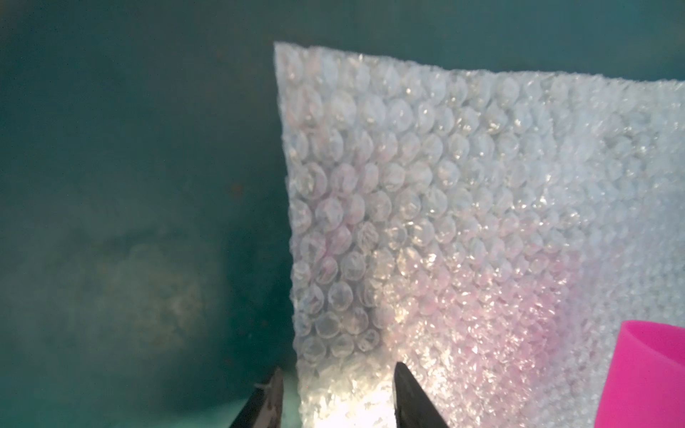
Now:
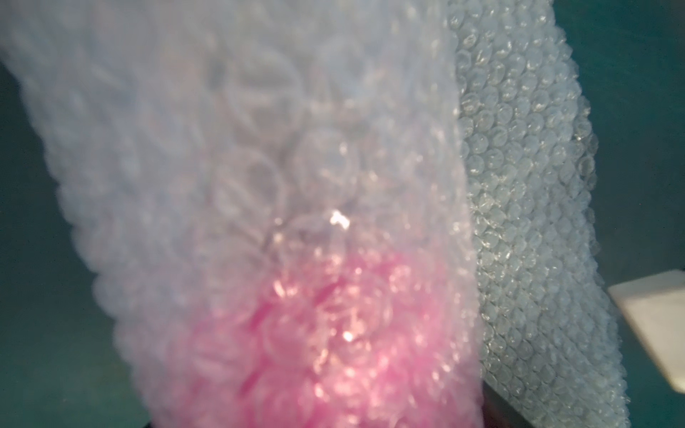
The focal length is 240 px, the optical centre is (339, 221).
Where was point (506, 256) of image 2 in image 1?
out of view
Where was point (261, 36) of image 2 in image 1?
out of view
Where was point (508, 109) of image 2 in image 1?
out of view
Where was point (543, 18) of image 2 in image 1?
out of view
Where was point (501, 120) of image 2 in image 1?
out of view
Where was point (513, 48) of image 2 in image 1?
out of view
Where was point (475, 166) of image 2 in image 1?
out of view
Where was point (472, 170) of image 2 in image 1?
out of view
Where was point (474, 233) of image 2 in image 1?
out of view
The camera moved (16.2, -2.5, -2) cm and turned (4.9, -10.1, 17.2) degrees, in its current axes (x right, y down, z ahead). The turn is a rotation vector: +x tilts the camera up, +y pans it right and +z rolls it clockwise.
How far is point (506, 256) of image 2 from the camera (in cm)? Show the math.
Same point in image 1: out of view, so can't triangulate
Estimated depth: about 11.5 cm
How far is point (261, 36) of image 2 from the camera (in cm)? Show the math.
Same point in image 1: out of view, so can't triangulate
Estimated depth: about 7.8 cm
